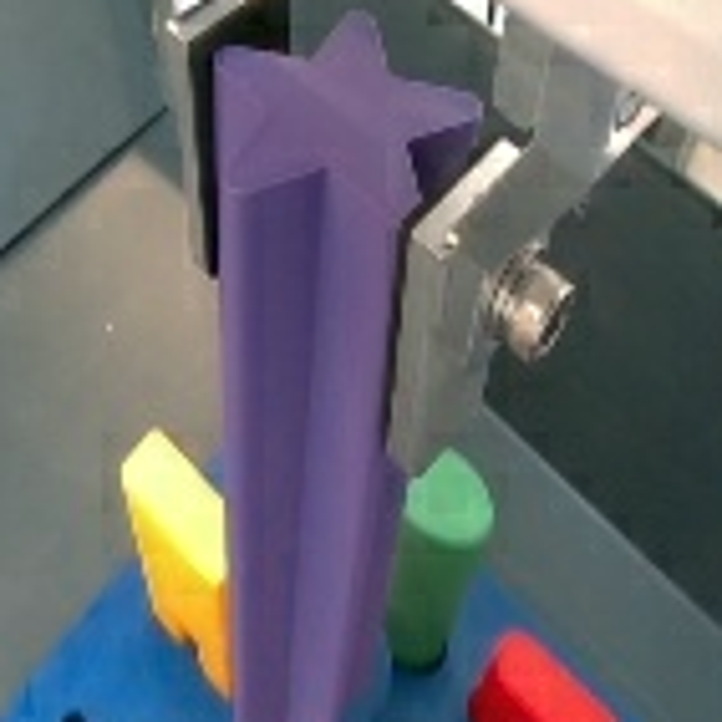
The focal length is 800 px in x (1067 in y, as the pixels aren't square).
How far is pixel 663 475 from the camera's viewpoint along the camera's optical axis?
0.443 metres

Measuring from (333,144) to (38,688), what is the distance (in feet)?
0.997

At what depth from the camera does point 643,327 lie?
1.389 ft

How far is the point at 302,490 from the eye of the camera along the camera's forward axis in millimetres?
158

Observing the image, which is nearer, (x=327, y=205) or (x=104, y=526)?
(x=327, y=205)

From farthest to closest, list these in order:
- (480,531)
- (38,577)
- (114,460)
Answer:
(114,460)
(38,577)
(480,531)

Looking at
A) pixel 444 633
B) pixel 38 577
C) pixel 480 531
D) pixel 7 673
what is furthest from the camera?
pixel 38 577

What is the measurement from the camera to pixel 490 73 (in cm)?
43.6

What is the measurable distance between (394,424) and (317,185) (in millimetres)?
32

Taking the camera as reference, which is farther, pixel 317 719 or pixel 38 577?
pixel 38 577

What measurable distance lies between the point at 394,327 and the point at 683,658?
0.385m

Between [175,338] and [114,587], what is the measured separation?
161mm

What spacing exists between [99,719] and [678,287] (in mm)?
318

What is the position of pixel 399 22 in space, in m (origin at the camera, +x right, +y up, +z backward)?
(0.020, 0.139, -0.460)

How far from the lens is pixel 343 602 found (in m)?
0.165

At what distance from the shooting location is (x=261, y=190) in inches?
4.65

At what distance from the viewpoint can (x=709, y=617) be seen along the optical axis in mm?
453

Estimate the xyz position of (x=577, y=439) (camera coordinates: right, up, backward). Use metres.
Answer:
(0.124, -0.035, -0.470)

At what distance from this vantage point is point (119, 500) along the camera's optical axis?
45.3 centimetres

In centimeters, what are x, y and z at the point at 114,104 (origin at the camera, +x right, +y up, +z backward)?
(-17.7, 13.8, -57.2)

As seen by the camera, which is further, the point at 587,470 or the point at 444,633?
the point at 587,470

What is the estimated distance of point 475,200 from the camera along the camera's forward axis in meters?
0.111

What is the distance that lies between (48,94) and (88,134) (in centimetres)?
3.3
